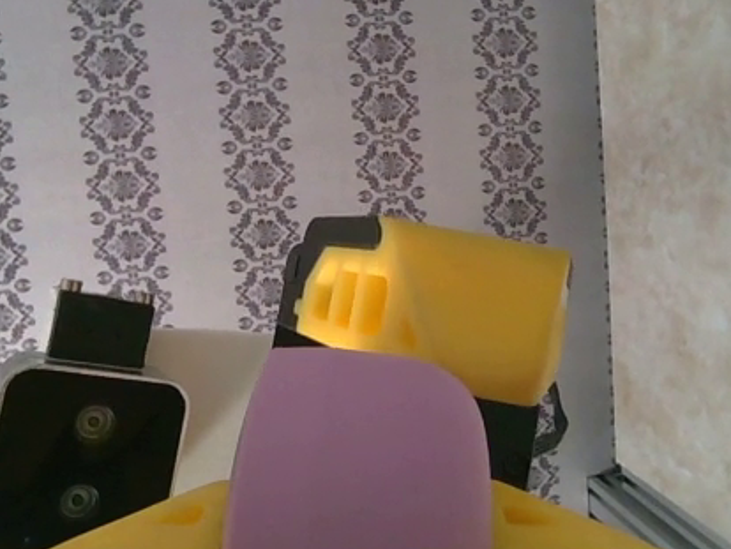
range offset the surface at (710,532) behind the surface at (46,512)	423 mm
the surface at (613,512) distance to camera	742 mm
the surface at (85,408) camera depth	155 mm
